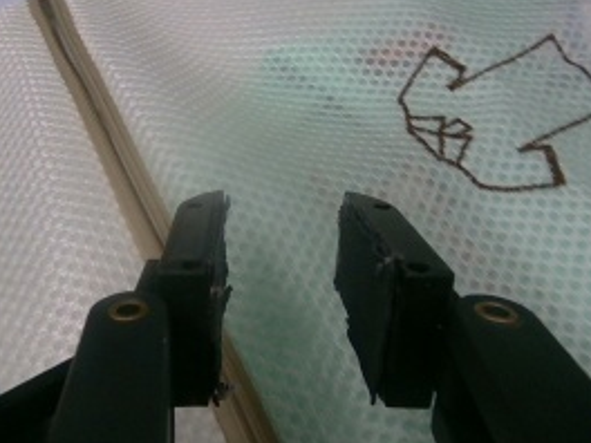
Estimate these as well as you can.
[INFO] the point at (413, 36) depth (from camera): 0.181 m
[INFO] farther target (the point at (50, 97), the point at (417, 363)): the point at (50, 97)
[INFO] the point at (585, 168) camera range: 0.157 m
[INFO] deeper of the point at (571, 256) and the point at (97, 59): the point at (97, 59)
